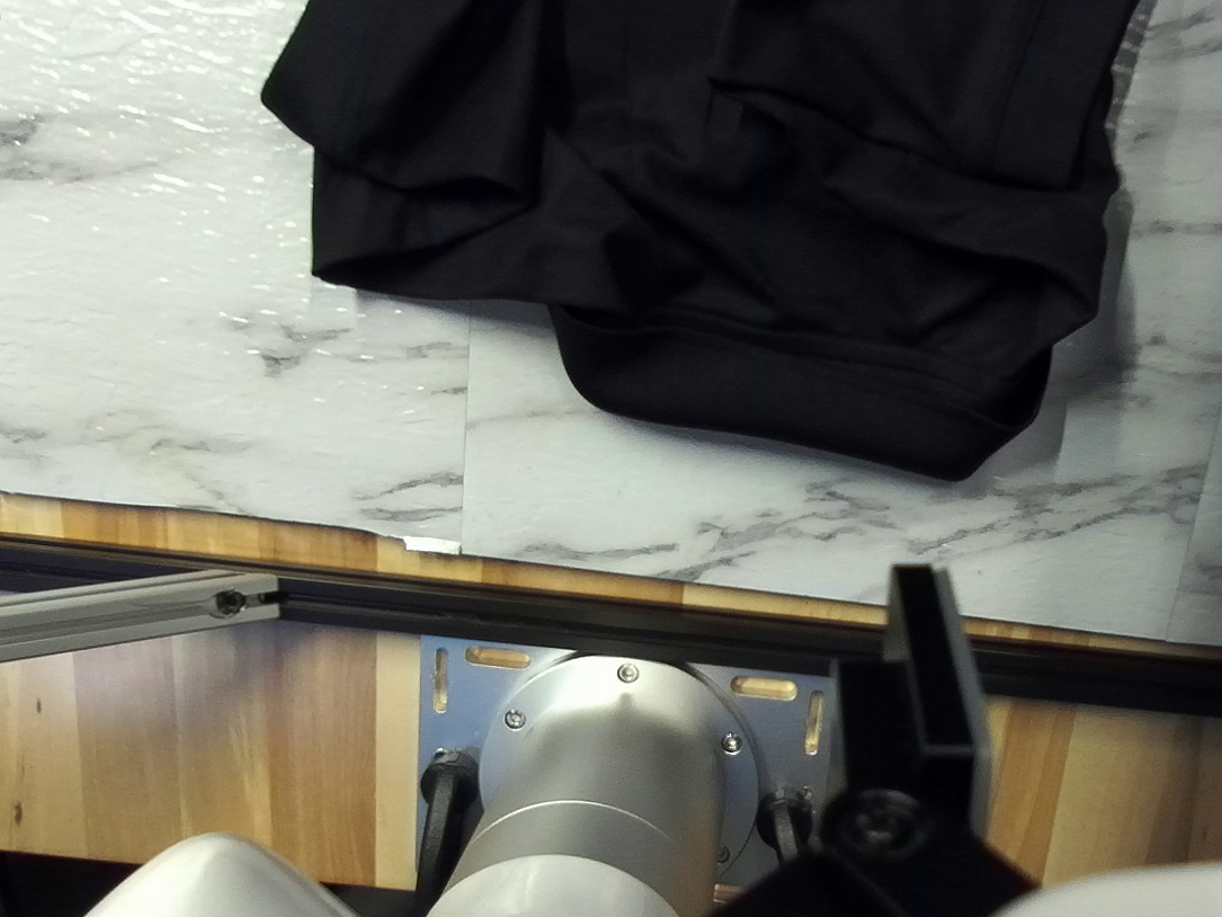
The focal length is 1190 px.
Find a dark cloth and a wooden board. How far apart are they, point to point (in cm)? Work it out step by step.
Dark cloth: pixel (761, 162), depth ≈ 44.1 cm
Wooden board: pixel (237, 729), depth ≈ 54.4 cm
Difference across the image ≈ 32.9 cm
Depth difference = 54.4 - 44.1 = 10.3 cm
Straight-line distance = √(difference across the image² + depth difference²) = √(32.9² + 10.3²) = 34.5 cm
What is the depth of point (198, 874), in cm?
25.9
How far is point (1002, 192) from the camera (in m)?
0.440
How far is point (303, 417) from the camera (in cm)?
49.3
